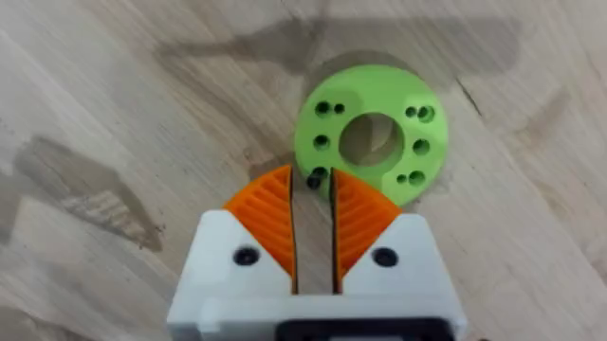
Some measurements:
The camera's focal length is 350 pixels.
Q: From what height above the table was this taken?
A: 21.3 centimeters
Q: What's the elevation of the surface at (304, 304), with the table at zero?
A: 14.0 centimeters
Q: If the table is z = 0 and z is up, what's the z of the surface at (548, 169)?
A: 0.0 centimeters
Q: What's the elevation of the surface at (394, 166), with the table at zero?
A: 1.7 centimeters
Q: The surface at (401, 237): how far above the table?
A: 10.7 centimeters
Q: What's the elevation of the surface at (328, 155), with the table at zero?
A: 1.8 centimeters
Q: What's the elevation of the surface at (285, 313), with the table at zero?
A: 14.1 centimeters
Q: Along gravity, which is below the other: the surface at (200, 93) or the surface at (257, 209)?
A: the surface at (200, 93)
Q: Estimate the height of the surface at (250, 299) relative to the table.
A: 13.5 centimeters
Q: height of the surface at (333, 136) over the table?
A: 1.9 centimeters
